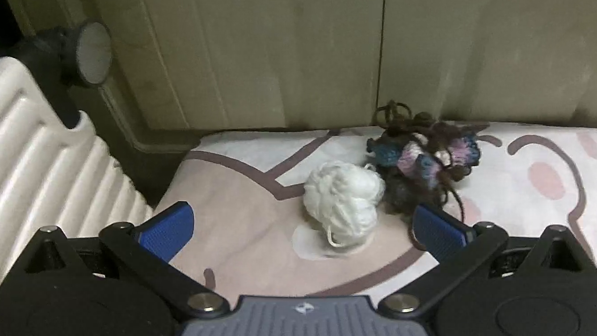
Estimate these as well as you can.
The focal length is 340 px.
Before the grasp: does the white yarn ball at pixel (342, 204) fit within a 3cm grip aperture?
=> no
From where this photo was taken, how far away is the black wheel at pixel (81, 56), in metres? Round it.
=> 0.19m
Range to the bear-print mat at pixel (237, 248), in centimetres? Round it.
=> 26cm
